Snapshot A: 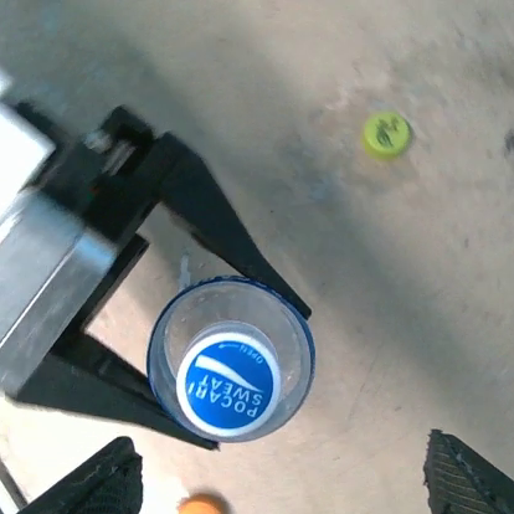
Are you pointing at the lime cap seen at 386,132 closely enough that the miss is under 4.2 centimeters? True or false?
False
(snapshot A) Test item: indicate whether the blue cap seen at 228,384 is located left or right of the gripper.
Left
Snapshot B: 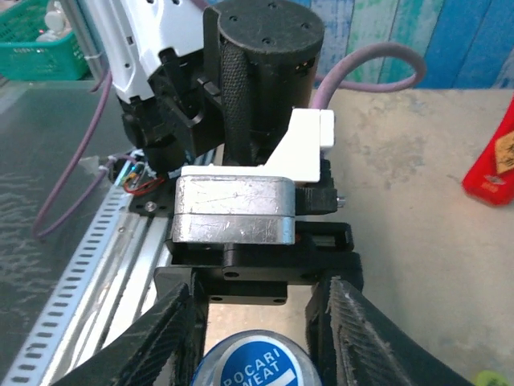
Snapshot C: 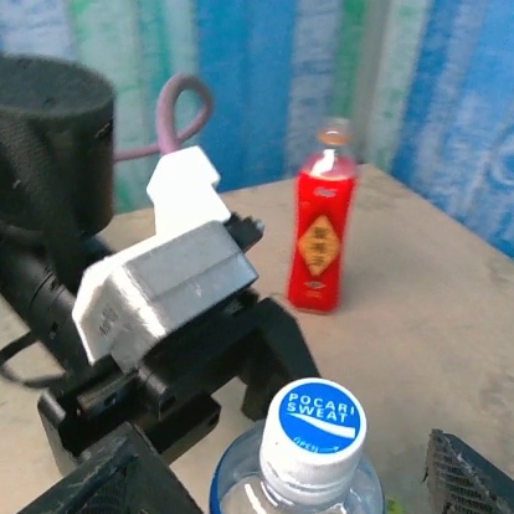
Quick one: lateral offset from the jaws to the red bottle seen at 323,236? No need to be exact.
4 centimeters right
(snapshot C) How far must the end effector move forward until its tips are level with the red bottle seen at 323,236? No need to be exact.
40 centimeters
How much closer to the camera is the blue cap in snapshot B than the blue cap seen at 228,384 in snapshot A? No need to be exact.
3 centimeters
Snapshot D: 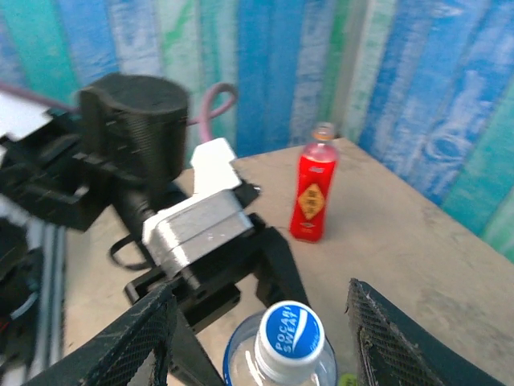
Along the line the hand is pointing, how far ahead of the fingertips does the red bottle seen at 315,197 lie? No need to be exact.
37 centimeters
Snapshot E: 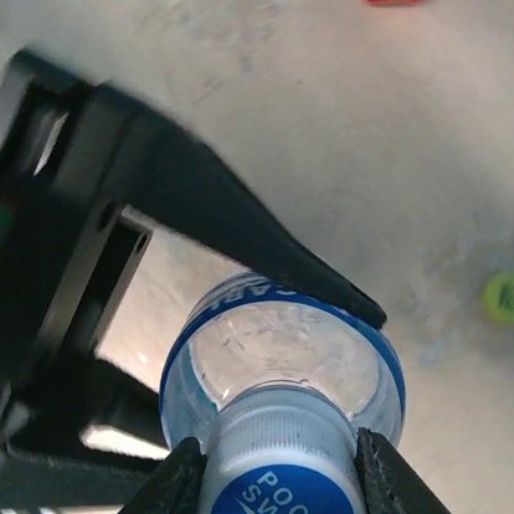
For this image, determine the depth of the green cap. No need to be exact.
30 centimeters
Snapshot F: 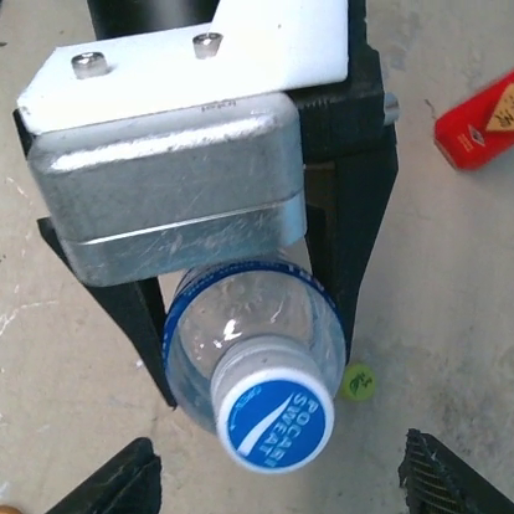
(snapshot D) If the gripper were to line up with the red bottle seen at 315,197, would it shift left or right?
Right
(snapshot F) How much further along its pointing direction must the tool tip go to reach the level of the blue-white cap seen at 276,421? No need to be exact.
2 centimeters
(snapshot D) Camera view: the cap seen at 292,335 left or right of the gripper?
Right
